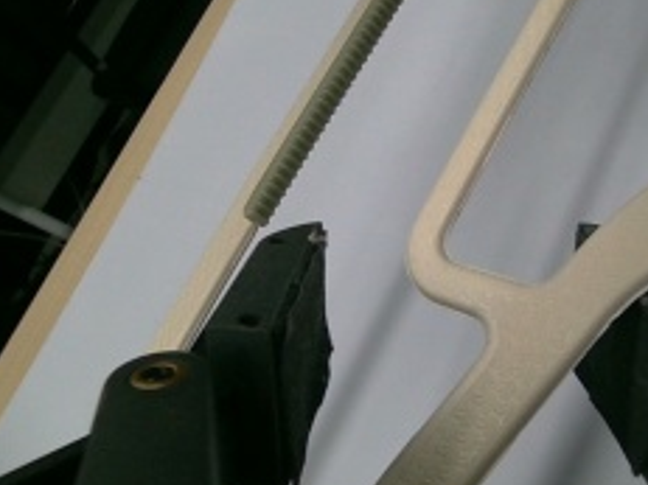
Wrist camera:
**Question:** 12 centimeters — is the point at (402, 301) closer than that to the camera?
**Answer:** No.

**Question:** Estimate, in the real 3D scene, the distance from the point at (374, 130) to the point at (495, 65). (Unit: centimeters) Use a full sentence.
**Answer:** Measured point to point, the point at (374, 130) and the point at (495, 65) are 6.5 centimeters apart.

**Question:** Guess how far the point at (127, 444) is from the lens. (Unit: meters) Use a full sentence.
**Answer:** The point at (127, 444) has a depth from the camera of 0.065 meters.

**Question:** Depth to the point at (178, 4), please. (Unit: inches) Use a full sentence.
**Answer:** The point at (178, 4) appears at a camera distance of 47.1 inches.

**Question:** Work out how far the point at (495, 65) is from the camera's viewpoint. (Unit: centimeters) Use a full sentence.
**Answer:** The depth of the point at (495, 65) is 26.4 centimeters.

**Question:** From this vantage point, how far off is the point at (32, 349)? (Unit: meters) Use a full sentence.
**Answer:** In camera coordinates, the point at (32, 349) has a depth of 0.457 meters.

